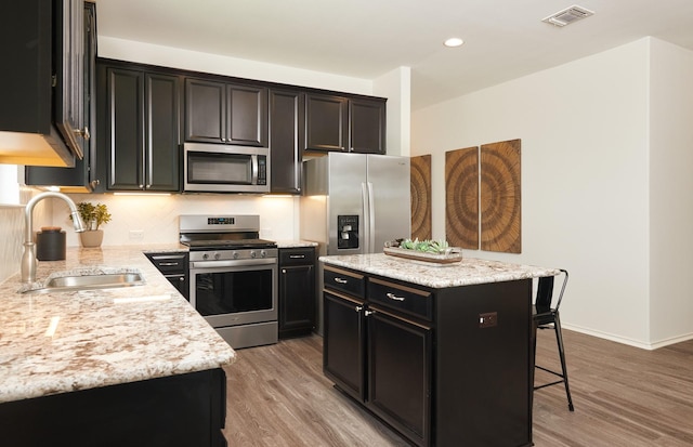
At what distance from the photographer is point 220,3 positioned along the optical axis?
3383mm

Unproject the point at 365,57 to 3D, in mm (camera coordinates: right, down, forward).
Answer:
(186, -1626, 4559)

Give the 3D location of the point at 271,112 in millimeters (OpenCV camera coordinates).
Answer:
(-728, -1079, 4496)

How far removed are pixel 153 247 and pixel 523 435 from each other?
3208 millimetres

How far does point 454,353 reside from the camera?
215 centimetres

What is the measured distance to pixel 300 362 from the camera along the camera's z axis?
3.71 meters

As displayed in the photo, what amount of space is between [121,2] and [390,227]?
2.94 meters

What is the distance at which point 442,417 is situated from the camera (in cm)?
211

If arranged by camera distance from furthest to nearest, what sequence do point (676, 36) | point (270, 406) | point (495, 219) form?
point (495, 219), point (676, 36), point (270, 406)

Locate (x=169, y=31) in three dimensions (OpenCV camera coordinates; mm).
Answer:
(-1501, -1625, 3939)

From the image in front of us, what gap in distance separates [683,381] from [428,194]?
376 centimetres

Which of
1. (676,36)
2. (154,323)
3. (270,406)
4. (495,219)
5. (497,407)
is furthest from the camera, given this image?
(495,219)

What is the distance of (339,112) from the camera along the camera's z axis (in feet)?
15.9

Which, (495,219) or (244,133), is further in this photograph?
(495,219)

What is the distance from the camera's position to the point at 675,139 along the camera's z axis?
4.25 m

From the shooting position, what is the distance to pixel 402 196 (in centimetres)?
472

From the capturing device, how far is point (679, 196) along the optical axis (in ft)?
14.1

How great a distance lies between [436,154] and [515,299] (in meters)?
4.26

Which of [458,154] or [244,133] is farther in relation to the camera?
[458,154]

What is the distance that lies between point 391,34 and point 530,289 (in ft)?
8.39

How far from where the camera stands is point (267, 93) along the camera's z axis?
14.7 ft

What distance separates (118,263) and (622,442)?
295cm
